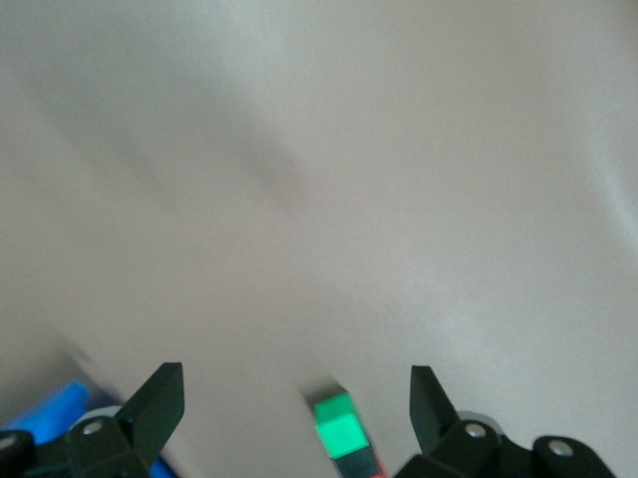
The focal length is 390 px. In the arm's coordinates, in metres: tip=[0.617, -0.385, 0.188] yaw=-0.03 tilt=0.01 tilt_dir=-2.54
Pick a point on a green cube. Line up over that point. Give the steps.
Green cube: at (340, 430)
Spot straight below the gripper: (313, 294)
Error right in the image ≈ 0.022 m
Error up in the image ≈ -0.118 m
Image right, in the arm's axes = (cos(yaw), sin(yaw)) = (cos(-0.03), sin(-0.03)) = (1.000, -0.030)
Image up, in the arm's axes = (-sin(yaw), cos(yaw)) = (0.030, 1.000)
Move = error right × image right + error up × image up = 0.022 × (1.000, -0.030) + (-0.118) × (0.030, 1.000) = (0.018, -0.119) m
Goal = tip + move = (0.617, -0.385) + (0.018, -0.119) = (0.635, -0.504) m
Distance to move = √(0.018² + (-0.119)²) = 0.120 m
Lined up before the move (within 0.02 m)? 0.120 ≥ 0.02, so no
